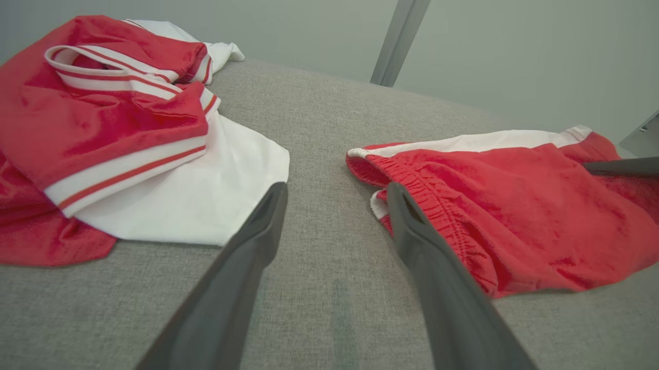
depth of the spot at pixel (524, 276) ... 16.6 cm
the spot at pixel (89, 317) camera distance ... 11.5 cm
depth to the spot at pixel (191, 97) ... 18.3 cm
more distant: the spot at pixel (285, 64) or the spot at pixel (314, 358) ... the spot at pixel (285, 64)
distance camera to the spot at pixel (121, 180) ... 13.8 cm
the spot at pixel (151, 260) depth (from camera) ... 13.8 cm
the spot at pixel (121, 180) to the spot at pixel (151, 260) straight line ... 4.8 cm
